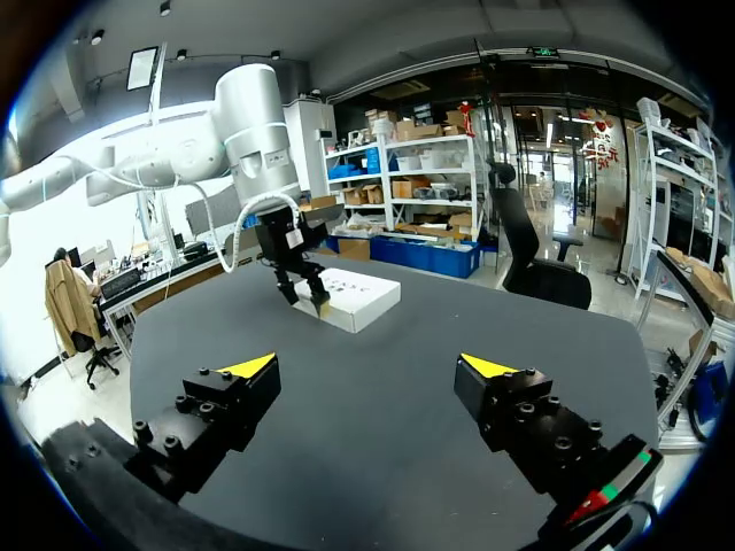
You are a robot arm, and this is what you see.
Q: Give the pixel coordinates of any box. If something is missing from the image, reply "unknown".
A: [357, 294]
